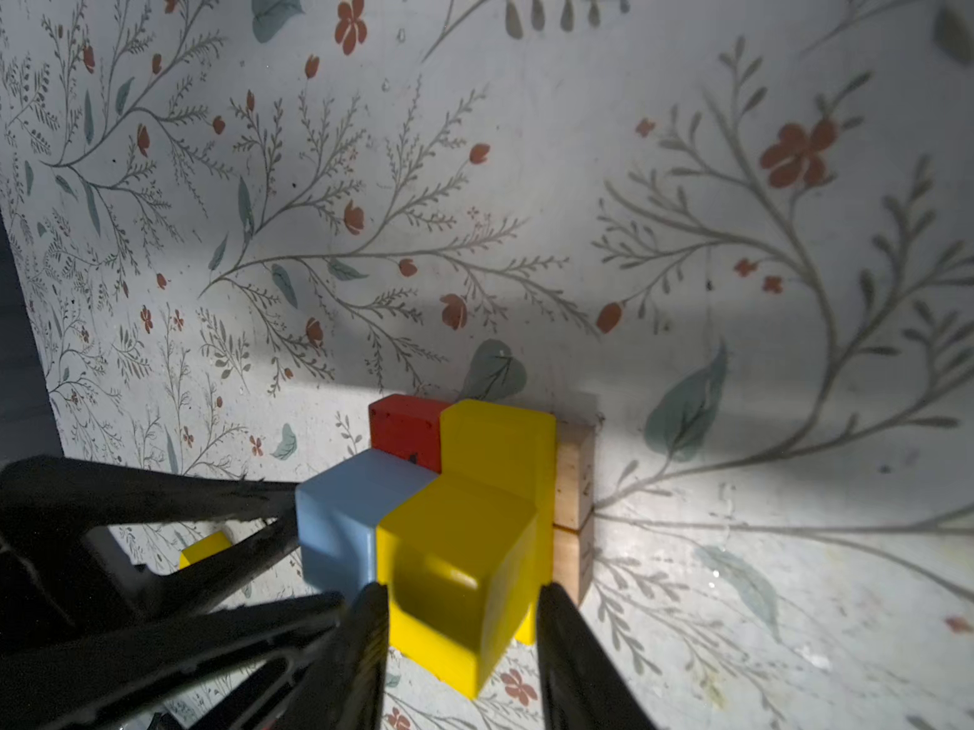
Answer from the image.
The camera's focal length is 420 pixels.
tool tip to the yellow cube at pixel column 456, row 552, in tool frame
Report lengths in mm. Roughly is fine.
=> I can touch the yellow cube at pixel column 456, row 552 with my fingertips by moving 1 millimetre to the left, 14 millimetres up and 2 millimetres forward.
